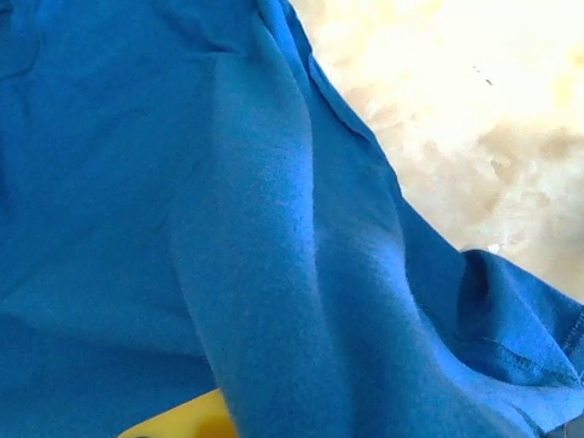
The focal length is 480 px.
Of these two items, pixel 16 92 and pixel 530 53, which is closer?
pixel 530 53

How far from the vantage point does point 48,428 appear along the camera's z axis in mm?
311

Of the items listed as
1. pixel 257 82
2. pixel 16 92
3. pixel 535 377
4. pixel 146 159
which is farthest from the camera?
pixel 16 92

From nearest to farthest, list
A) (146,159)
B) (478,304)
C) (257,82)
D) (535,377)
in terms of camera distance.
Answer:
1. (535,377)
2. (478,304)
3. (257,82)
4. (146,159)

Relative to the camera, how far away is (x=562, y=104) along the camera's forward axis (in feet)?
1.053

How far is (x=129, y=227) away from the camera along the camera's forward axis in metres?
0.347

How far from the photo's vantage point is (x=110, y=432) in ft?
0.986

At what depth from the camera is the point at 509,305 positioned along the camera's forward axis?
0.271m

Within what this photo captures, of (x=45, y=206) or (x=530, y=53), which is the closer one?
(x=530, y=53)

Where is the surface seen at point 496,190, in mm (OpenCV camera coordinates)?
(138, -20, 316)

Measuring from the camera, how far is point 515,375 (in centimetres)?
25.8

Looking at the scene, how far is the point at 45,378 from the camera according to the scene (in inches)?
12.88

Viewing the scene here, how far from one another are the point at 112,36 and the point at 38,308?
0.228m

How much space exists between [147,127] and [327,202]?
16.8cm

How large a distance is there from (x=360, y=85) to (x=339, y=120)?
4.5cm

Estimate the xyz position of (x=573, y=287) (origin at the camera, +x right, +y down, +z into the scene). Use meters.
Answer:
(0.176, 0.043, 0.292)

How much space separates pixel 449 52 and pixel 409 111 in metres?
0.055

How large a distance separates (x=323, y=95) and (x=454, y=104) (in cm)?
9.3

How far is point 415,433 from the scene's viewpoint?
6.6cm

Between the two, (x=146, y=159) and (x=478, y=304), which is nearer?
(x=478, y=304)

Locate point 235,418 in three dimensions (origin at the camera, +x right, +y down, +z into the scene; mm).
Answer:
(-9, 30, 73)

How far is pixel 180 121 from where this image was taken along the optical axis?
363mm

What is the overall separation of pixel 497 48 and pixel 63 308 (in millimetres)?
359
